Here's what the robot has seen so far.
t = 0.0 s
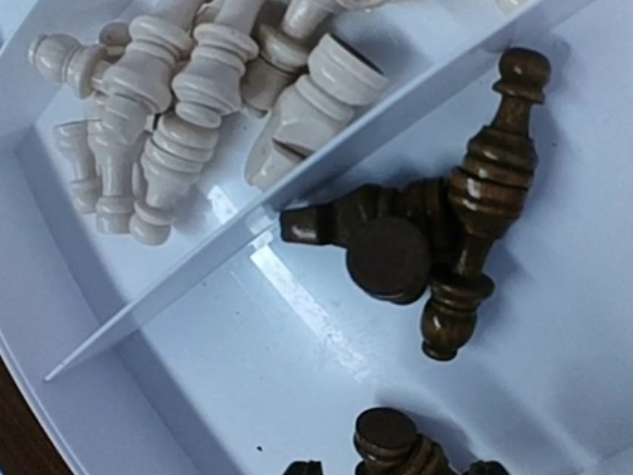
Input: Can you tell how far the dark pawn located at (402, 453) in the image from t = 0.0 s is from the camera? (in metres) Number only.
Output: 0.113
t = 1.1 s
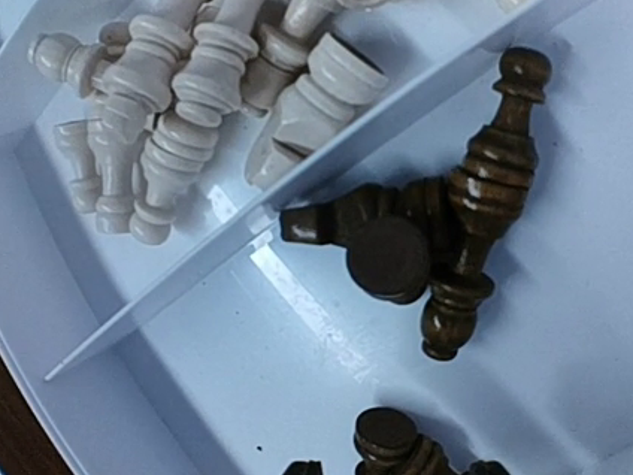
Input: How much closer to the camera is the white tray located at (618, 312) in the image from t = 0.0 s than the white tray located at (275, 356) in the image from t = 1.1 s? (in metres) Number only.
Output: 0.035
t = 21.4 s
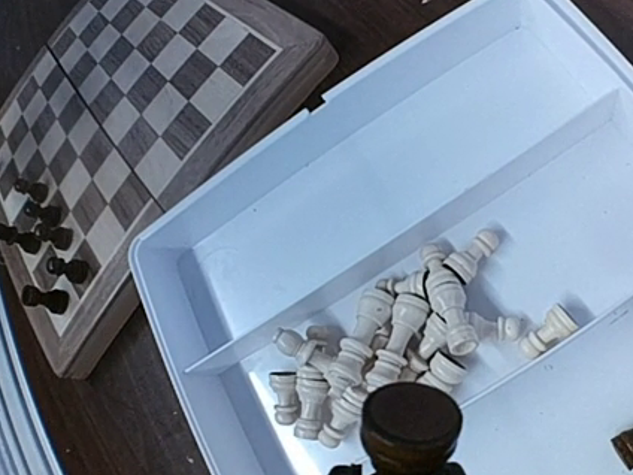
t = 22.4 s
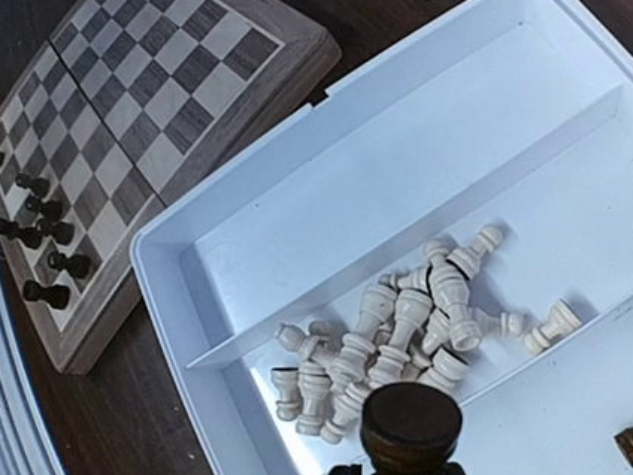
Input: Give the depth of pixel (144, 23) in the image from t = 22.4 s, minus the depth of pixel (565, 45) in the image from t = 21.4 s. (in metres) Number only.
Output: 0.137
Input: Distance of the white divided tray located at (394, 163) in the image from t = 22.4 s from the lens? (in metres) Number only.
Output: 0.267
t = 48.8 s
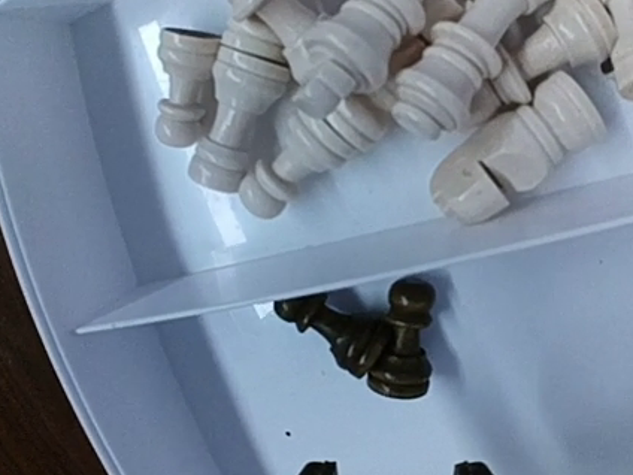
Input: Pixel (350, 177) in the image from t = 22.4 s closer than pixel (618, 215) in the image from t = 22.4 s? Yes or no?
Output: no
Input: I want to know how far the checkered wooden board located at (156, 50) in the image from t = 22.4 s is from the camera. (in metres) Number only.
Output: 0.344
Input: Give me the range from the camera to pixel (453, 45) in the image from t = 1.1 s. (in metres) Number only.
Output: 0.103
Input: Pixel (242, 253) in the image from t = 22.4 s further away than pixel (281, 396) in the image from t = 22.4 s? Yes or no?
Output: yes
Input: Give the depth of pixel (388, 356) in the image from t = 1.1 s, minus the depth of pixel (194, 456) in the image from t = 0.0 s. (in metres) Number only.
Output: -0.032
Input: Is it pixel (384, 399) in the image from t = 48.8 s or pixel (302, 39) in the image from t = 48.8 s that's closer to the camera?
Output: pixel (302, 39) in the image from t = 48.8 s
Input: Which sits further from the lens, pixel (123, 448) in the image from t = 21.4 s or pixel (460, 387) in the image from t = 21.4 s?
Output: pixel (123, 448) in the image from t = 21.4 s
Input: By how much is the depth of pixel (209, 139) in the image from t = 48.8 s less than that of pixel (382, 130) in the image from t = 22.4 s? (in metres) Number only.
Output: 0.163
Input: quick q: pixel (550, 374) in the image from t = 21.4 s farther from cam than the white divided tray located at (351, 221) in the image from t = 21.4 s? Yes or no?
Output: no
